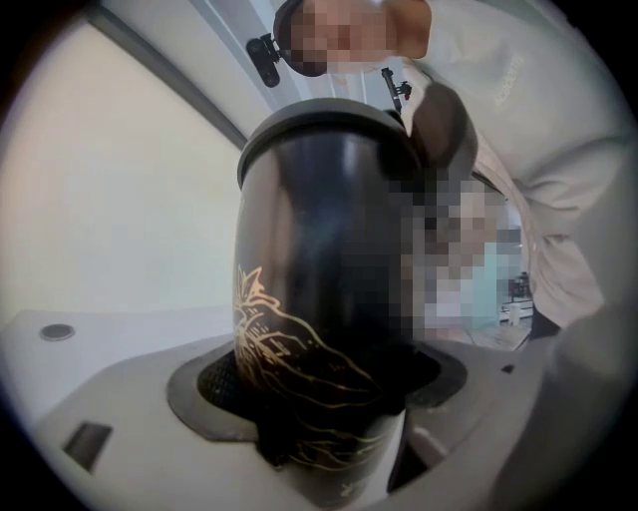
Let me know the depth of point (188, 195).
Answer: 24.2 in
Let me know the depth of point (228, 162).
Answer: 33.0 in
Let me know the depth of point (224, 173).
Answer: 32.4 in
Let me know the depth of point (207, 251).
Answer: 29.7 in
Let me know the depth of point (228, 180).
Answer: 34.0 in
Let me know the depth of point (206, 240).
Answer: 29.4 in
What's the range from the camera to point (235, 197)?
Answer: 37.1 in
